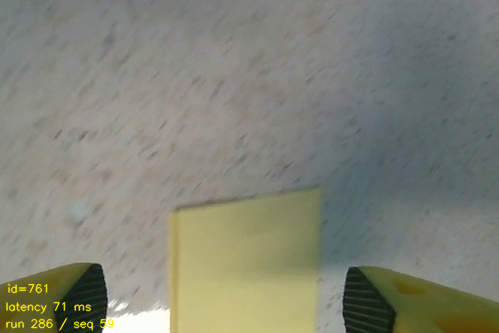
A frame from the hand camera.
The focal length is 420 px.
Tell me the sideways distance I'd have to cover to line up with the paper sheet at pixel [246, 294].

0.012 m right

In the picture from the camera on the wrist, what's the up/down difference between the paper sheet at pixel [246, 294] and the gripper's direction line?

0.105 m down

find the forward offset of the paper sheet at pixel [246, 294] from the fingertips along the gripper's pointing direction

~0.091 m

